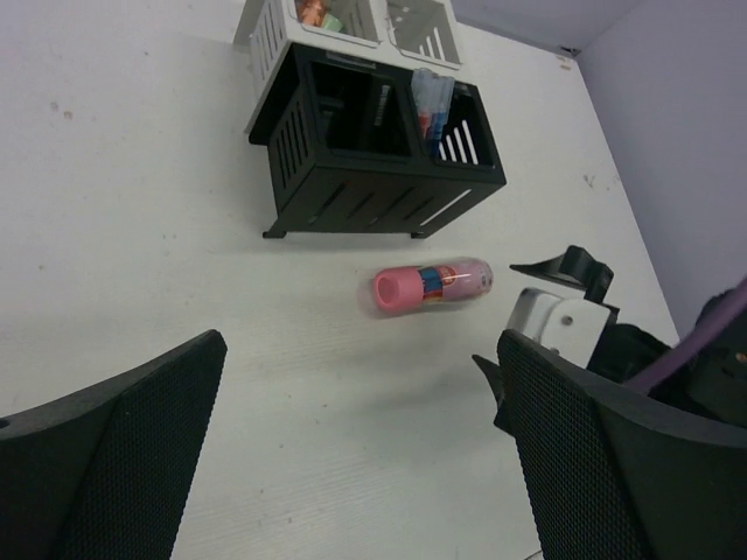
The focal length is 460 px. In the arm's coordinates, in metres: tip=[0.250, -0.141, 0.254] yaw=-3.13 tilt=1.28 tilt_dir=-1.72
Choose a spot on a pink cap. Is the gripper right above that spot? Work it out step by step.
Pink cap: pixel (399, 289)
Where the gripper would land: (215, 425)
Offset right in the image ≈ 0.143 m
Offset up in the image ≈ 0.125 m
Image right, in the arm's axes = (cos(yaw), sin(yaw)) = (cos(-3.13), sin(-3.13)) = (-1.000, -0.012)
Image up, in the arm's axes = (-sin(yaw), cos(yaw)) = (0.012, -1.000)
Move = offset right · image right + offset up · image up = 0.143 · (-1.000, -0.012) + 0.125 · (0.012, -1.000) = (-0.141, -0.127) m
Target = tip + move = (0.250, -0.141) + (-0.141, -0.127) = (0.109, -0.268) m
Length of the move = √((-0.141)² + (-0.127)²) = 0.190 m
Lined up (within 0.02 m)? 0.190 ≥ 0.02, so no
